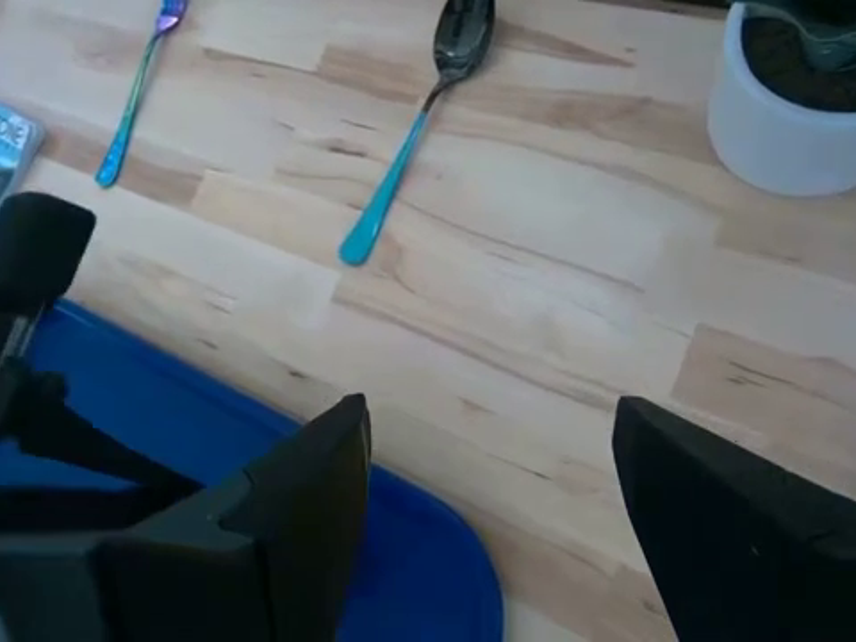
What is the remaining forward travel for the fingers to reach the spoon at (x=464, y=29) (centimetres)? 32.4 cm ahead.
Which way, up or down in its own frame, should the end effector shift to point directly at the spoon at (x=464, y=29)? Move up.
